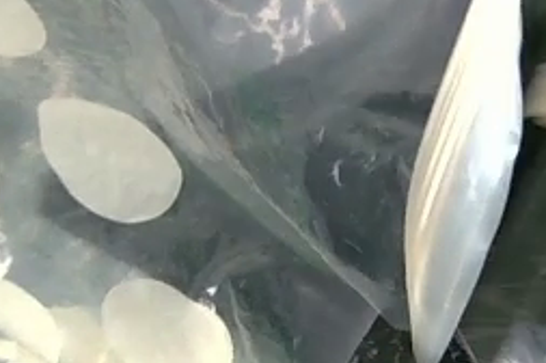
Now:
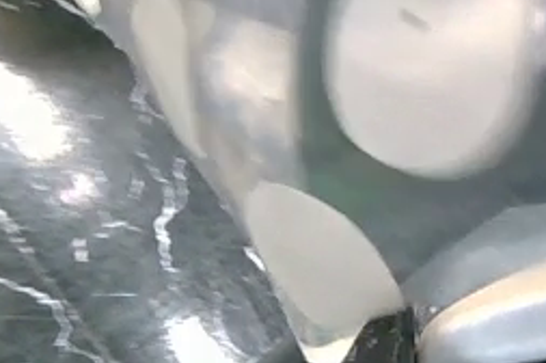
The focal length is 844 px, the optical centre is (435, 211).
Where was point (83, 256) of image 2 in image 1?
out of view
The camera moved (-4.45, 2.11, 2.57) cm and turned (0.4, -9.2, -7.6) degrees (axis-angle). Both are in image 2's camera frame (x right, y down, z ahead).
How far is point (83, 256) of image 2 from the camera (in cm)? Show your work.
Same point in image 1: out of view, so can't triangulate
Depth ≈ 28.1 cm
